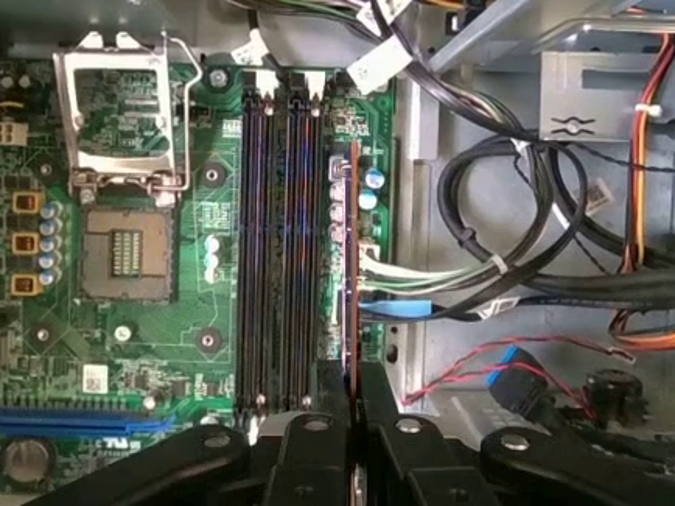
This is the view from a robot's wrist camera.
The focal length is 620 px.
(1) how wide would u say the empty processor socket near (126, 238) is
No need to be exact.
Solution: It measures about 4 centimeters.
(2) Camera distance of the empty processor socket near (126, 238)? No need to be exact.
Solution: About 28 centimeters.
